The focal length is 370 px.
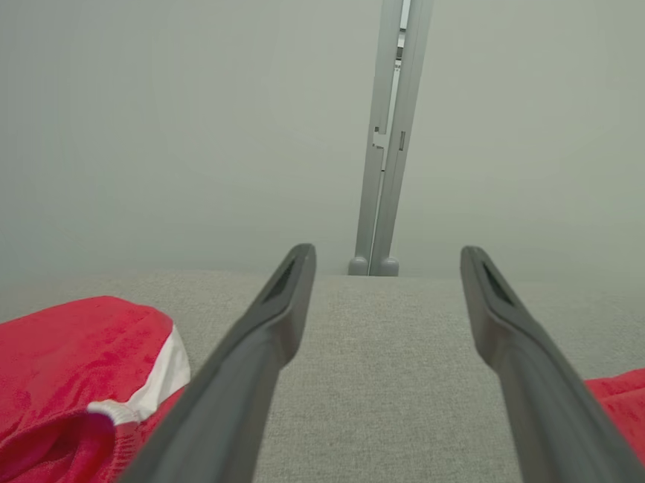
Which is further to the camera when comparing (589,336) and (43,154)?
(43,154)

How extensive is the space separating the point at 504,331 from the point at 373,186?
0.636 meters

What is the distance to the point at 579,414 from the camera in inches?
2.18

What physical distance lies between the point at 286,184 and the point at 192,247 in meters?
0.224

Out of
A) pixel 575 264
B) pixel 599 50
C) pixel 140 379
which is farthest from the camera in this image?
pixel 575 264

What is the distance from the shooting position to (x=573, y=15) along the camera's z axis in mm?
558

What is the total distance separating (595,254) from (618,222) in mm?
87

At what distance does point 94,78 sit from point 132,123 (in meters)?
0.083

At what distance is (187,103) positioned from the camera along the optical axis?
2.075ft

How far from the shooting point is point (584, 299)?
0.422 m

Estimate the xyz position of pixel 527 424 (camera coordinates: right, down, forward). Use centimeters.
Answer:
(3.7, 3.3, 6.1)

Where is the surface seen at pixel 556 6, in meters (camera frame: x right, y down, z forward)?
(0.397, -0.404, 0.554)

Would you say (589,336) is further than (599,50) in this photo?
No

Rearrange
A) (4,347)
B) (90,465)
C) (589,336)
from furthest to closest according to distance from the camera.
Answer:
1. (589,336)
2. (4,347)
3. (90,465)

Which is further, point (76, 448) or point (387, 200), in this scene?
point (387, 200)

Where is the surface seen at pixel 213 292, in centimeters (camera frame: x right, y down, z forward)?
(-11.2, 5.3, 39.9)

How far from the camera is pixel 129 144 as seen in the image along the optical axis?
0.661m

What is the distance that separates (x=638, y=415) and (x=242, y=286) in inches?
14.29

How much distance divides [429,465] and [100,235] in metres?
0.716

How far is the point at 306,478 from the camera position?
0.708ft

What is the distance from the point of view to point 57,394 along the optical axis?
231mm

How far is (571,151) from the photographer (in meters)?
0.660

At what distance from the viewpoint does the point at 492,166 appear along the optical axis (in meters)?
0.674
